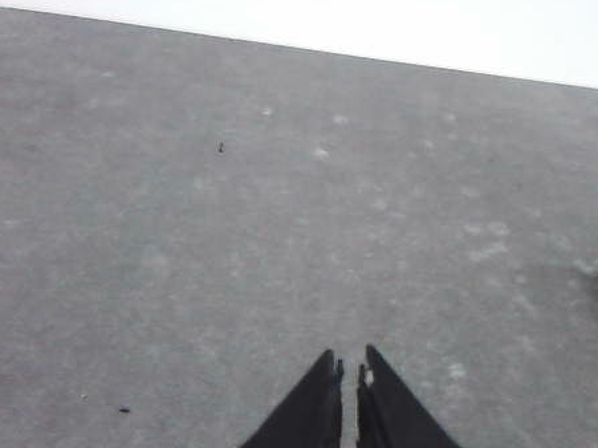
the point at (553, 47) depth from viewpoint: 710 millimeters
distance camera to the point at (65, 141): 448 millimeters
depth to the point at (173, 321): 303 millimeters
estimated depth of the point at (82, 365): 274 millimeters
the point at (427, 88) vs the point at (207, 423) farther: the point at (427, 88)
the point at (357, 231) camera distance: 392 millimeters
